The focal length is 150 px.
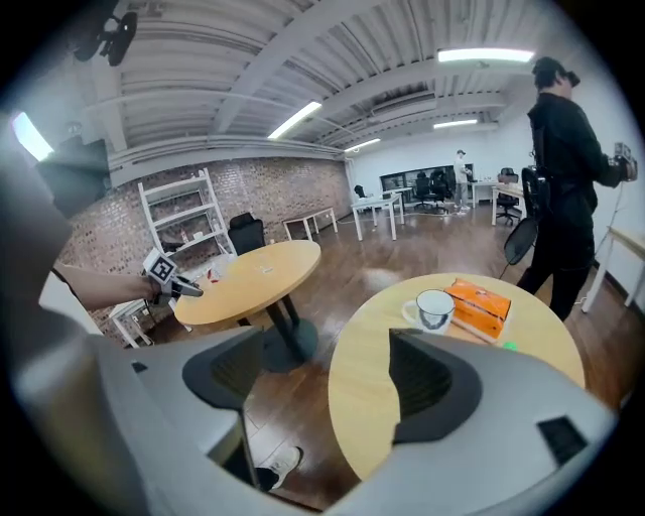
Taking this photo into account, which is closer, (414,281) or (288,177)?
(414,281)

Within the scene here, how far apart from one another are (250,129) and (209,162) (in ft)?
3.818

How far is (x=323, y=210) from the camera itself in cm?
383.1

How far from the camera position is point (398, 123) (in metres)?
3.561

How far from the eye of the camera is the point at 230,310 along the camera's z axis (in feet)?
1.685

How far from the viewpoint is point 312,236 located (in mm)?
4382

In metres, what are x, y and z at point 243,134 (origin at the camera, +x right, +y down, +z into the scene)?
(-1.783, -2.661, 2.637)

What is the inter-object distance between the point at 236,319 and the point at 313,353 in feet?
2.567

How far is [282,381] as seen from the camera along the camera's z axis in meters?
0.848

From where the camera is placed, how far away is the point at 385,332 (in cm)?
32.4

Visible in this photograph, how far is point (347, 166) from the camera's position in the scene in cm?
595.7

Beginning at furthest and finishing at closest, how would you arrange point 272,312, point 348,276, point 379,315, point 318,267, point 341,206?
point 341,206, point 318,267, point 348,276, point 272,312, point 379,315

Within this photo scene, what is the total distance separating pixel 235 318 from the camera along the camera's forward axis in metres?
0.488

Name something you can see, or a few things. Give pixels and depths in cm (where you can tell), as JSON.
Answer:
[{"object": "box", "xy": [482, 306]}, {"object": "mug", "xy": [434, 306], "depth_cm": 25.3}]

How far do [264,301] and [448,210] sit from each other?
492.8 cm

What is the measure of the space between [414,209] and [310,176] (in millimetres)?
3554

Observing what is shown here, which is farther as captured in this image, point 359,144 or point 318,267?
point 359,144

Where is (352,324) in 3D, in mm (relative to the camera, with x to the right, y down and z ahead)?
(76, 185, 377)
